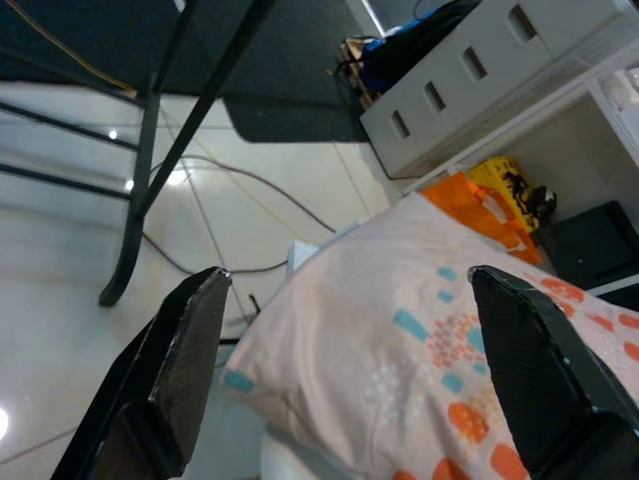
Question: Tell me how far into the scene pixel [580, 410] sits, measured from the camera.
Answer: Approximately 0.069 m

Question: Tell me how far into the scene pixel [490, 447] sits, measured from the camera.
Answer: Approximately 0.321 m

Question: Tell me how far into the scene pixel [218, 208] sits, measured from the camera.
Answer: Approximately 1.038 m

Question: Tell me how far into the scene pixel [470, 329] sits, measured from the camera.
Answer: Approximately 0.396 m

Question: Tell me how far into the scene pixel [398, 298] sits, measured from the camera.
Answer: Approximately 0.418 m

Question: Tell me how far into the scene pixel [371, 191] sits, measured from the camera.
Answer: Approximately 1.453 m

